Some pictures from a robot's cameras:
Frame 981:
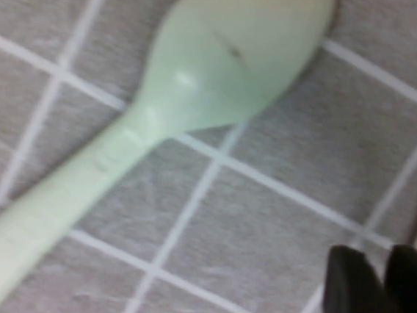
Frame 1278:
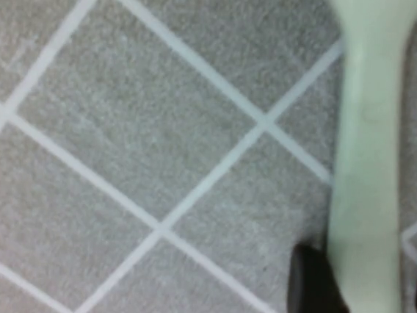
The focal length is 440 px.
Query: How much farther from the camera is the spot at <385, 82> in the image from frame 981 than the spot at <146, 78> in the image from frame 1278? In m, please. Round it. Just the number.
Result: 0.02
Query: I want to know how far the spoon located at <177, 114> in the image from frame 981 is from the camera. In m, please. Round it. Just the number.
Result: 0.12
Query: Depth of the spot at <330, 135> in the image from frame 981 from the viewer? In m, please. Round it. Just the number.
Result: 0.13
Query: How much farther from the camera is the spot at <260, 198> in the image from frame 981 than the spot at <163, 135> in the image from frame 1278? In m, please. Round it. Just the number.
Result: 0.02
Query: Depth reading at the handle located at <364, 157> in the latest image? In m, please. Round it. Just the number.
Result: 0.11
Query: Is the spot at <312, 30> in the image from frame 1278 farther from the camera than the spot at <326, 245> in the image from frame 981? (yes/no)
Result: no
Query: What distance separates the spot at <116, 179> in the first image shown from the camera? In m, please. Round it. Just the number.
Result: 0.12
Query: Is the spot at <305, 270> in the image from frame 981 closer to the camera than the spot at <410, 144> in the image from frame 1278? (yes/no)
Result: no
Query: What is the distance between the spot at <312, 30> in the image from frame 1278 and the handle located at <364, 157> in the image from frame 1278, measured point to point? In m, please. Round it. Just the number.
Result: 0.03
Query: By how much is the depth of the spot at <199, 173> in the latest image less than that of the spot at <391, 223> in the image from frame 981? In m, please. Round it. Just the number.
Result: 0.02
